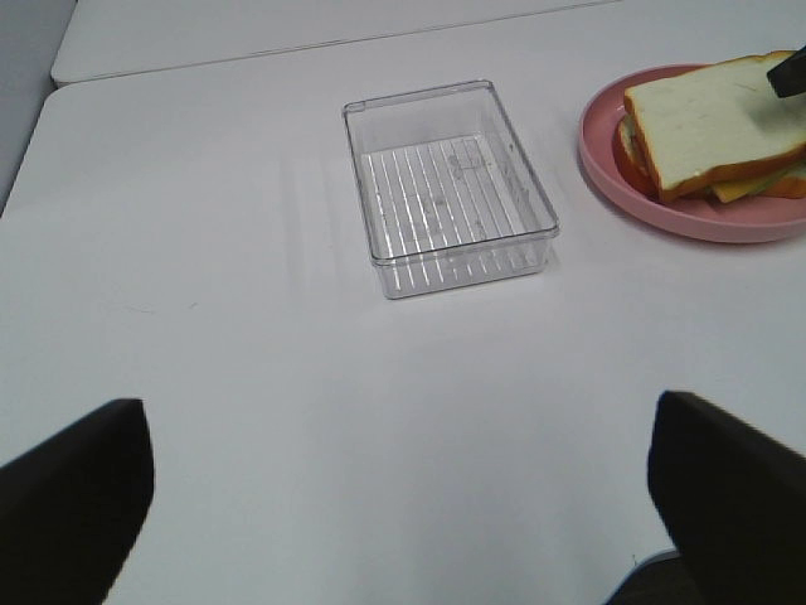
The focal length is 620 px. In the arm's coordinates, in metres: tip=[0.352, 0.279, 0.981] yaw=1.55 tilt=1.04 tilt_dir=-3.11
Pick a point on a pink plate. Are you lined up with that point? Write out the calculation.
Pink plate: at (753, 219)
Going straight down, the gripper lands: below the image
Gap right in the image: about 0.254 m
Gap up in the image: about 0.276 m
Image right, in the arm's axes = (cos(yaw), sin(yaw)) = (cos(1.55), sin(1.55)) = (0.021, 1.000)
Image up, in the arm's axes = (-sin(yaw), cos(yaw)) = (-1.000, 0.021)
Move = gap right * image right + gap up * image up = 0.254 * (0.021, 1.000) + 0.276 * (-1.000, 0.021) = (-0.271, 0.260) m
Target = tip + move = (0.352, 0.279) + (-0.271, 0.260) = (0.081, 0.539) m
Length of the move = sqrt((-0.271)^2 + 0.260^2) = 0.376 m
Lined up (within 0.02 m)? 0.376 >= 0.02, so no
